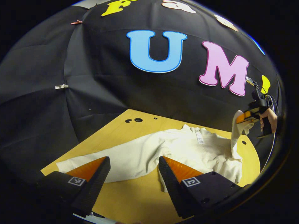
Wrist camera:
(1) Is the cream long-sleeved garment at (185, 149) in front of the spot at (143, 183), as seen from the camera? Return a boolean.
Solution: false
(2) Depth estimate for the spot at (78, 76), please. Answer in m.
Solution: 0.556 m
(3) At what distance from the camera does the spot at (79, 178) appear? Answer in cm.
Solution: 6.0 cm
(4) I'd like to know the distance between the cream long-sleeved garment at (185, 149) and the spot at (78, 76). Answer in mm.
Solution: 864 mm
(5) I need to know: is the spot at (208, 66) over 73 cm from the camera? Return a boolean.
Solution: false
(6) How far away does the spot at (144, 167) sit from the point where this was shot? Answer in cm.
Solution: 30.4 cm
